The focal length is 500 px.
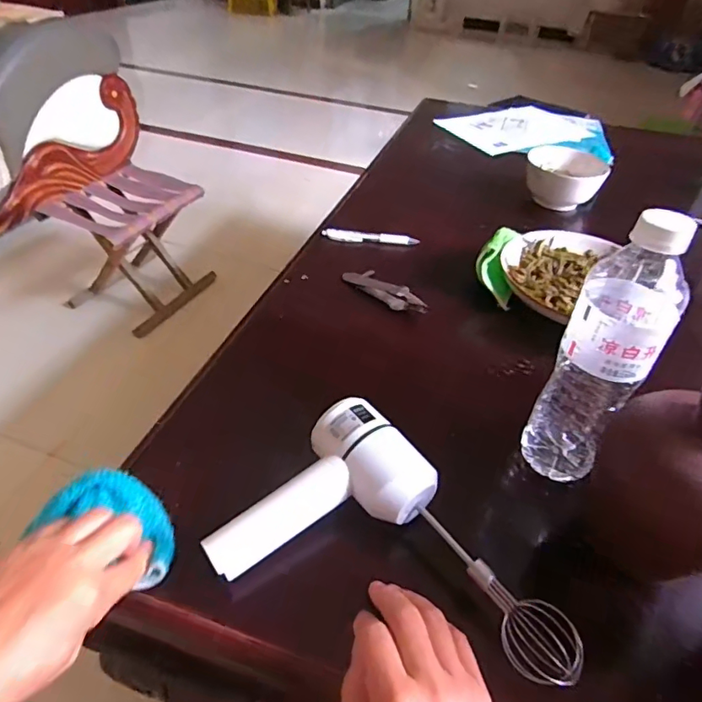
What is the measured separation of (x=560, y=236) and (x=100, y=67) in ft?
6.09

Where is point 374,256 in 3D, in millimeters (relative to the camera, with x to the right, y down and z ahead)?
(33, -134, 711)

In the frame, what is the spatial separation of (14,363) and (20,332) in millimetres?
99

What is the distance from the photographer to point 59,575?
11.23 inches

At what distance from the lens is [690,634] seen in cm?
33.6

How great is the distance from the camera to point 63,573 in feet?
0.94

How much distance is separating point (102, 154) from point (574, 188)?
5.787ft

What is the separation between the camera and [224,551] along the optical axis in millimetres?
342

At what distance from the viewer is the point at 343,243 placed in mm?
716

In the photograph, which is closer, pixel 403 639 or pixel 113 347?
pixel 403 639

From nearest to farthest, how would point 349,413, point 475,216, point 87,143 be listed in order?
point 349,413, point 475,216, point 87,143

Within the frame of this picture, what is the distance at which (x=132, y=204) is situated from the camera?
1.36 m

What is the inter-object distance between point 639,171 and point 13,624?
1533mm

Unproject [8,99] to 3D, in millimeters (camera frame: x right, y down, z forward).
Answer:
(-1049, -768, 1542)

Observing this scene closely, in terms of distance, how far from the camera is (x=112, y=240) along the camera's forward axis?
3.831 feet

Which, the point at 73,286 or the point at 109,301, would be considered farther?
the point at 73,286

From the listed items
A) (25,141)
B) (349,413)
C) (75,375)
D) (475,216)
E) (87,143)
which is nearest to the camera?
(349,413)

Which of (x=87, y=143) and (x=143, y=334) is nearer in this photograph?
(x=143, y=334)

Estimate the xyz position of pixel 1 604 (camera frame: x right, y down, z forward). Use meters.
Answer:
(-0.186, 0.135, 0.268)

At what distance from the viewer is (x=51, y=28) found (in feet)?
5.14

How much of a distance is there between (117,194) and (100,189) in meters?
0.04

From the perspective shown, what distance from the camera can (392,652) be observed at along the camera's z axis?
28.6cm

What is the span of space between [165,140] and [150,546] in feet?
7.34
